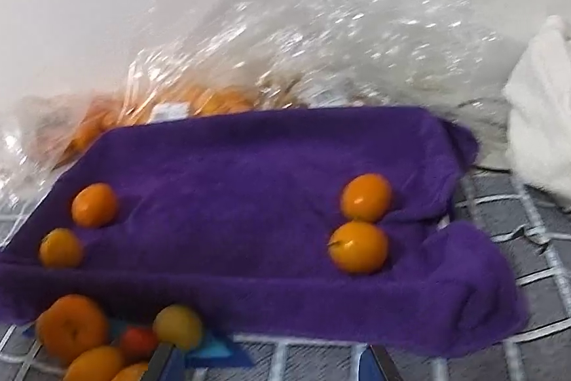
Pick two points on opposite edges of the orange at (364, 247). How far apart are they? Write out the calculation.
True span ≈ 3.4 cm
Opposite edges: (328, 247), (387, 247)
Apparent span = 387 − 328 = 59 px
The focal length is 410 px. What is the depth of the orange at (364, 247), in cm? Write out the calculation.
Depth = focal length × true span / apparent span = 410 × 3.4 / 59 = 23.6 cm
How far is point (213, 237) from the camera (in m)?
0.290
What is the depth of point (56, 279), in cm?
24.4
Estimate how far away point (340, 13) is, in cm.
37.2
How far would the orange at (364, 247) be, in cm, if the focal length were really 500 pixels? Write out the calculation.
Depth = focal length × true span / apparent span = 500 × 3.4 / 59 = 28.8 cm
